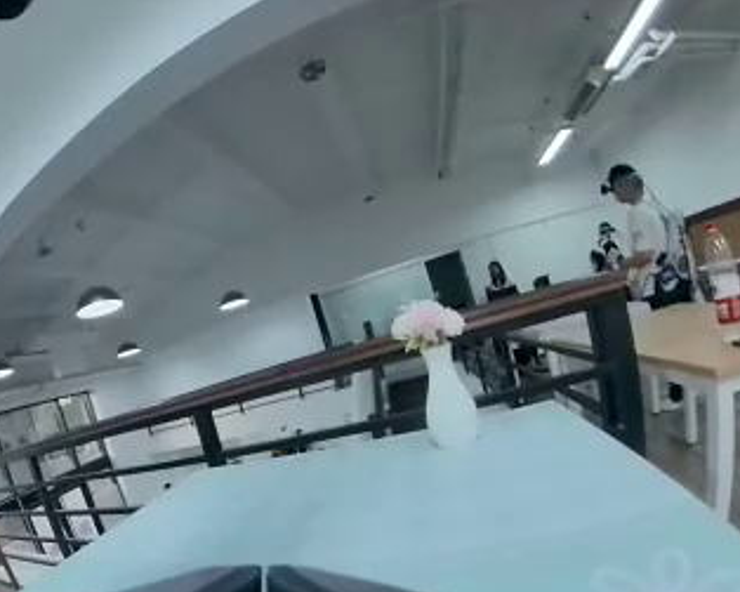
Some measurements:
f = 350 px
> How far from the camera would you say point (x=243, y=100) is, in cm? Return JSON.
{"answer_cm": 348}
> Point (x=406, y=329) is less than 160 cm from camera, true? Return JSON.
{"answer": true}
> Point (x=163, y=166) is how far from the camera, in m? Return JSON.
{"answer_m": 3.76}
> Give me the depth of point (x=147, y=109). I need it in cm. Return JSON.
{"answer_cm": 123}
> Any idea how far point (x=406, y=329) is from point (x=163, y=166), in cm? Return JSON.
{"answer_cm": 423}
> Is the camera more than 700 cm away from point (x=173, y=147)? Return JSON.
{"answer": false}
